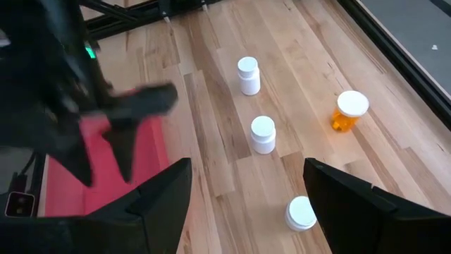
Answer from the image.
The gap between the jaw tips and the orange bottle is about 30.3 centimetres.
